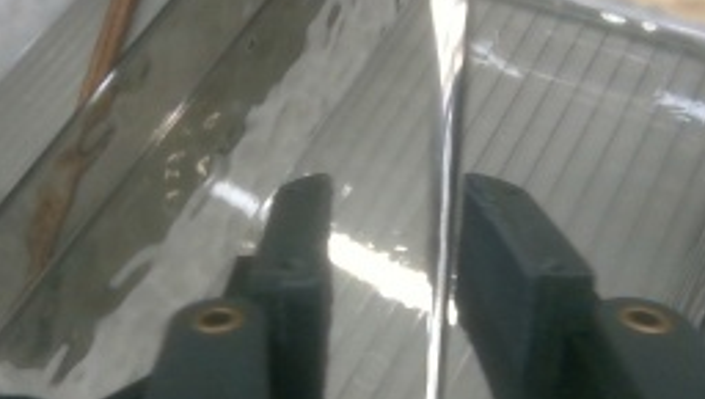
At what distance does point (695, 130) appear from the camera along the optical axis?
0.228 metres

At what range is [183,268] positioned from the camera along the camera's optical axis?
0.720 ft

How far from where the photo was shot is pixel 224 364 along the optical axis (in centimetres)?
6.3

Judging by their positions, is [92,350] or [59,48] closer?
[92,350]

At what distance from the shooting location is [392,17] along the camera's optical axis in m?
0.278

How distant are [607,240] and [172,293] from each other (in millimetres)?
159

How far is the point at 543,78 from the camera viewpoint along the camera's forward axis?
25.0cm

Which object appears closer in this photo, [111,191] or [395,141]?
[111,191]

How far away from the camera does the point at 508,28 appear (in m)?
0.265

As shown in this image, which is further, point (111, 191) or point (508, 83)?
point (508, 83)

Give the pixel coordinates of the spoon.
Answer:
(444, 193)

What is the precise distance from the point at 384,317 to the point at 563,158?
9.3cm

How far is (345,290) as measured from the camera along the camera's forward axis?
22.7 centimetres

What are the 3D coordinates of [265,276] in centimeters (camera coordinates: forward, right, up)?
(7.6, -1.1, -1.0)

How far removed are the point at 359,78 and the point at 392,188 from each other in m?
0.059

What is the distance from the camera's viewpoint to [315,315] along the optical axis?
76 millimetres

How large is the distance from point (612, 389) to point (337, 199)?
0.609 ft

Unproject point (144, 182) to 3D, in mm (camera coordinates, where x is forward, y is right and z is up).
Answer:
(185, -65, 5)
